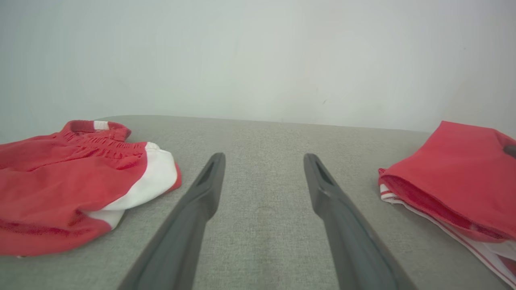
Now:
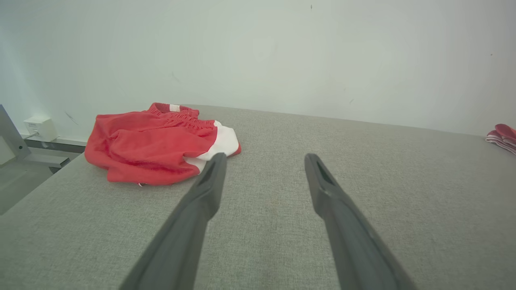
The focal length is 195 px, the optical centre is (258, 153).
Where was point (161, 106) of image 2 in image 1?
[82, 124]
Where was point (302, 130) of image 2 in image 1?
[266, 144]
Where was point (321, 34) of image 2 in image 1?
[286, 28]
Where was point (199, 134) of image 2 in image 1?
[119, 166]
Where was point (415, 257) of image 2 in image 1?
out of view
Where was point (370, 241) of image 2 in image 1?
on the gripper
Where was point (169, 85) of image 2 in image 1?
[114, 91]
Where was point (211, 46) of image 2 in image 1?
[159, 44]
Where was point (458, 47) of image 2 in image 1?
[432, 41]
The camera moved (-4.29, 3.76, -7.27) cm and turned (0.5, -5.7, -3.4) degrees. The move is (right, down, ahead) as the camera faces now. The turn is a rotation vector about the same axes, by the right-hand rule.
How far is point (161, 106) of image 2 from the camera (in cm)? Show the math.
In image 1: (82, 124)
Lens distortion: too large to triangulate
Estimated depth ≈ 38.6 cm
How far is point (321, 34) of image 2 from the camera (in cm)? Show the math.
In image 1: (286, 28)
Lens distortion: small
Without the rotation = (286, 28) rotated by (-0.5, 5.7, 3.4) degrees = (313, 30)
Shift in x = 313 − 321 = -8 px, too small to triangulate
Estimated depth ≈ 55.5 cm
